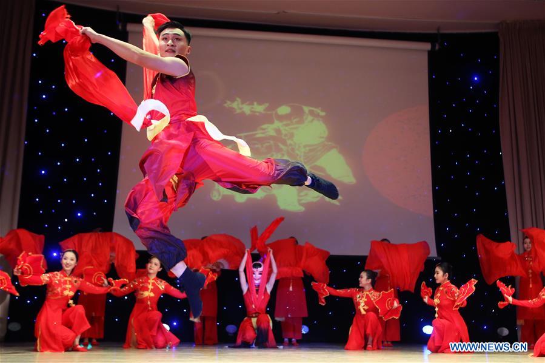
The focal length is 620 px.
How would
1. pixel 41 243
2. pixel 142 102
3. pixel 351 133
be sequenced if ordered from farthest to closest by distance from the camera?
pixel 351 133 > pixel 41 243 > pixel 142 102

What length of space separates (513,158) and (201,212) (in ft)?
10.9

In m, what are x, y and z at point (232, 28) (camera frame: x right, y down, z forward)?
(-0.45, -1.71, 6.96)

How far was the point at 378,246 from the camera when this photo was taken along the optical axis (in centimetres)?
582

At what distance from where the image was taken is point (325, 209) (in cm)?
636

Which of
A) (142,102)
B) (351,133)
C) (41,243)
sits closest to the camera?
(142,102)

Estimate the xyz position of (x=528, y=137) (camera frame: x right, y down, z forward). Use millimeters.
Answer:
(2737, -470, 6676)

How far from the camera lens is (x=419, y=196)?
21.1 ft

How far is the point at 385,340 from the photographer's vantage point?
5.96m

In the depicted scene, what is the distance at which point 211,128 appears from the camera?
280 centimetres

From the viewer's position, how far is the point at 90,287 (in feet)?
17.2

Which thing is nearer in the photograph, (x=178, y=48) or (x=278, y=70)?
(x=178, y=48)

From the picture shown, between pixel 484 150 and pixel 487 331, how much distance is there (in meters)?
1.90

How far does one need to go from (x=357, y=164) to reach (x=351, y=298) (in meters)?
1.38

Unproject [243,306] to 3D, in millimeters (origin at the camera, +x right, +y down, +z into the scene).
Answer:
(-294, 1265, 6305)

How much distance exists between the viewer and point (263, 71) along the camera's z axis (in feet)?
21.7

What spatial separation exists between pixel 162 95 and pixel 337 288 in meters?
3.98

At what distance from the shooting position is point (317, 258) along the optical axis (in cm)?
591

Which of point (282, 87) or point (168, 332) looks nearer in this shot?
point (168, 332)

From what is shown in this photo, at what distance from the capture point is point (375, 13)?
684 centimetres

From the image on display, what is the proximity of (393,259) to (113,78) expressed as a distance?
12.1 ft

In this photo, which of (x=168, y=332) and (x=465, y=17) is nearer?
(x=168, y=332)

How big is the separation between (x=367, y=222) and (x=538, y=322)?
1.85 metres
